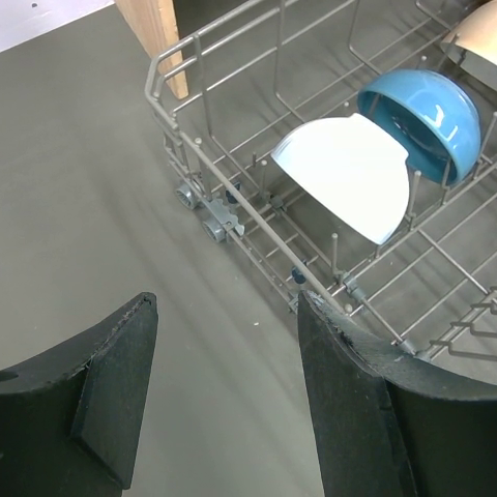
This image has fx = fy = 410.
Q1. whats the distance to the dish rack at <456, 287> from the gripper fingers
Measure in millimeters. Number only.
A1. 323

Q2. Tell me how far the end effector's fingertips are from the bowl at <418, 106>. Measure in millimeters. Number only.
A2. 250

